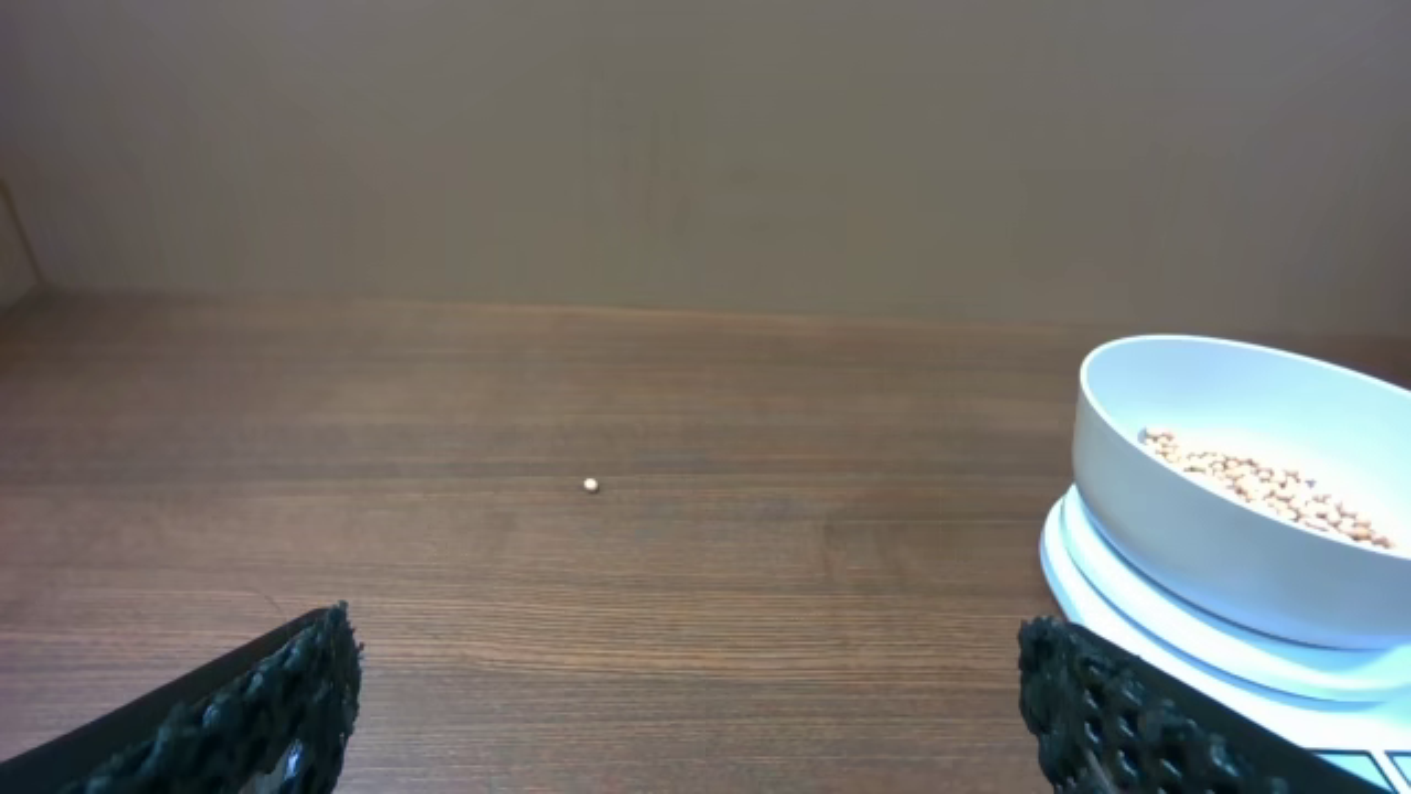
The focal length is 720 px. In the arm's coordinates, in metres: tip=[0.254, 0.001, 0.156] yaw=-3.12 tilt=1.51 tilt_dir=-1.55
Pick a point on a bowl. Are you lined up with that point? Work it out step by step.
Bowl: pixel (1235, 512)
Going straight down, the gripper lands: below the image
Error right in the image ≈ 0.186 m
Error up in the image ≈ 0.128 m
Image right, in the arm's axes = (cos(yaw), sin(yaw)) = (cos(-3.12), sin(-3.12)) = (-1.000, -0.022)
Image up, in the arm's axes = (-sin(yaw), cos(yaw)) = (0.022, -1.000)
Move = error right * image right + error up * image up = 0.186 * (-1.000, -0.022) + 0.128 * (0.022, -1.000) = (-0.183, -0.132) m
Goal = tip + move = (0.254, 0.001) + (-0.183, -0.132) = (0.071, -0.131) m
Length of the move = sqrt((-0.183)^2 + (-0.132)^2) = 0.226 m
Lined up (within 0.02 m)? 0.226 >= 0.02, so no
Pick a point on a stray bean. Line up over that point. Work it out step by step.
Stray bean: pixel (589, 486)
Going straight down, the gripper lands: below the image
Error right in the image ≈ -0.061 m
Error up in the image ≈ 0.254 m
Image right, in the arm's axes = (cos(yaw), sin(yaw)) = (cos(-3.12), sin(-3.12)) = (-1.000, -0.022)
Image up, in the arm's axes = (-sin(yaw), cos(yaw)) = (0.022, -1.000)
Move = error right * image right + error up * image up = -0.061 * (-1.000, -0.022) + 0.254 * (0.022, -1.000) = (0.067, -0.253) m
Goal = tip + move = (0.254, 0.001) + (0.067, -0.253) = (0.321, -0.252) m
Length of the move = sqrt(0.067^2 + (-0.253)^2) = 0.262 m
Lined up before the move (within 0.02 m)? 0.262 >= 0.02, so no
